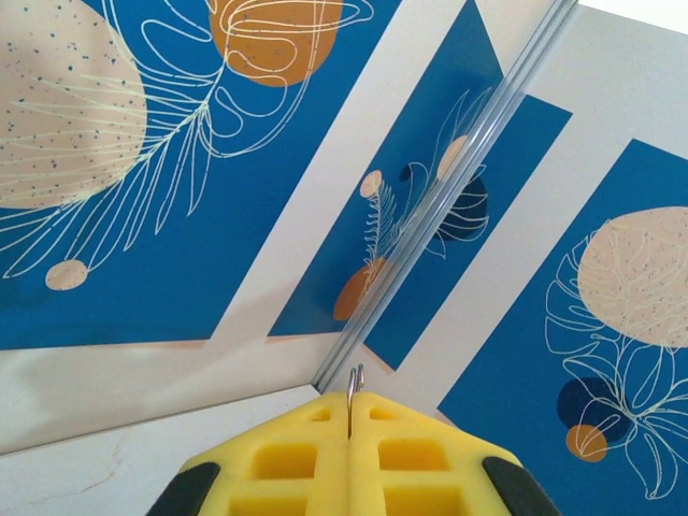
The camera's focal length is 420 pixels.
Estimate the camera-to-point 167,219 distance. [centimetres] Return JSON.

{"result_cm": 44.9}

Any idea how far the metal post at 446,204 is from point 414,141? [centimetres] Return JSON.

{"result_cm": 20.9}

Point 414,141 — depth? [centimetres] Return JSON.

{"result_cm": 71.8}

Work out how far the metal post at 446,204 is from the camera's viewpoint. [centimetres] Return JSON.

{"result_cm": 88.3}

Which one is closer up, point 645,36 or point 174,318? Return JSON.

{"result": "point 174,318"}

